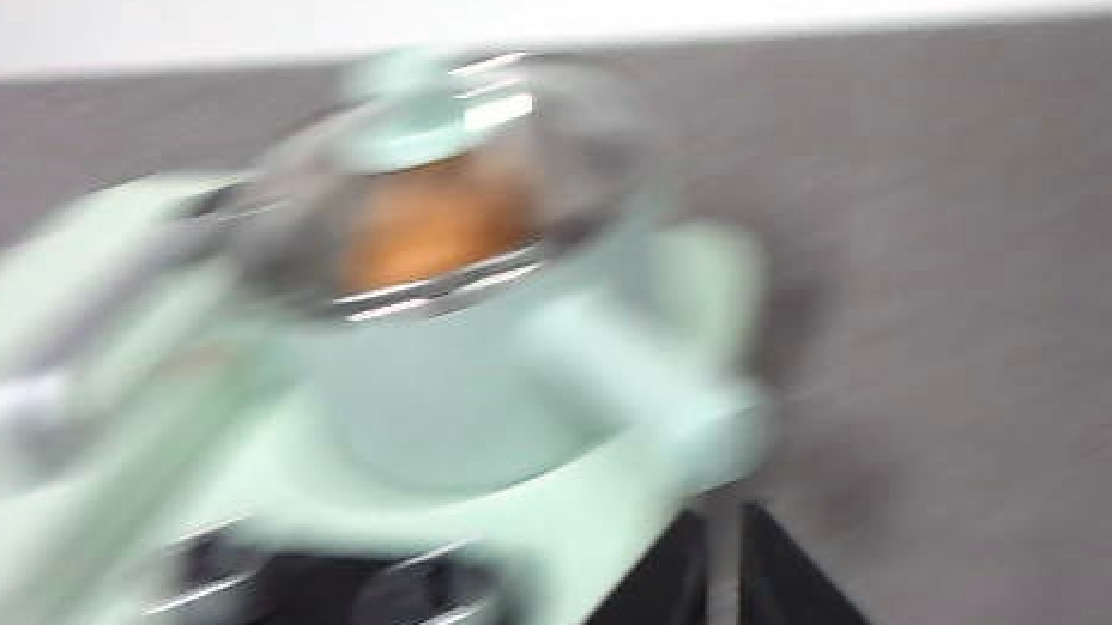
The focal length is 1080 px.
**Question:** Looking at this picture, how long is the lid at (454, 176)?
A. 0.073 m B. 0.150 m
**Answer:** B

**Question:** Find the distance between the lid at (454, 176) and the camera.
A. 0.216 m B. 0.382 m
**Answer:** B

